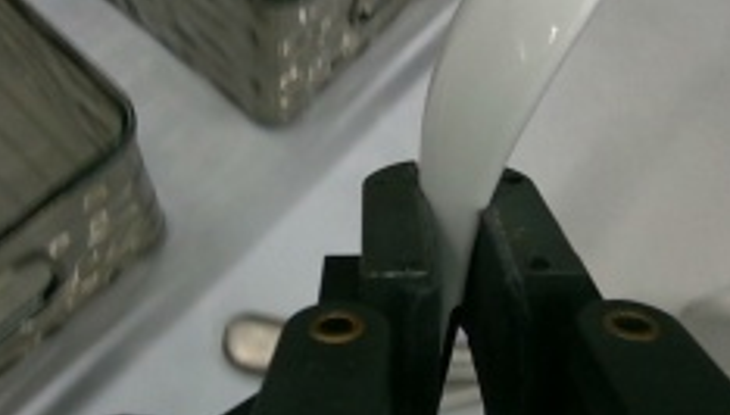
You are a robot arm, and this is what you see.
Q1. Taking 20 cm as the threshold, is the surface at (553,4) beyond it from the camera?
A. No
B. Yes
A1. A

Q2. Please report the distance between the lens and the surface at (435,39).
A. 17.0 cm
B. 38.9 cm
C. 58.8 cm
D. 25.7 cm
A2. D

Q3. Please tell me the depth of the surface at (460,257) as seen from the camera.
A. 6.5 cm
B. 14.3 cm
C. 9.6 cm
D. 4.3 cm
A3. C

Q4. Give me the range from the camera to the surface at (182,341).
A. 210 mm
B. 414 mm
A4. A

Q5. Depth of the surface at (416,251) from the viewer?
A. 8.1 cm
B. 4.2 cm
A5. A

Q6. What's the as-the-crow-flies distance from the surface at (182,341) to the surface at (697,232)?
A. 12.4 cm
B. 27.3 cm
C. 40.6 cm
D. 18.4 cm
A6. D

